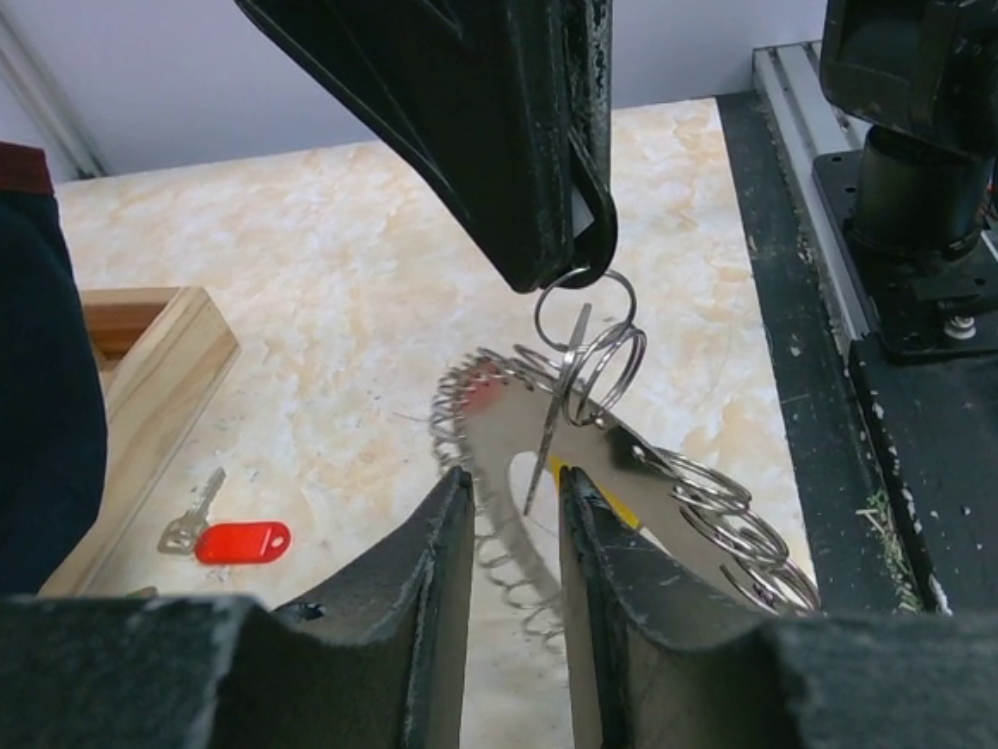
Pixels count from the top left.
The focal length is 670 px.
1. Which way, right or left, must a person slide the silver key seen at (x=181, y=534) in this image to put it in line with the gripper?
A) right
B) left
A
2. Which direction, right or left, takes the gripper farther from the red tag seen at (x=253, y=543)?
A) right
B) left
A
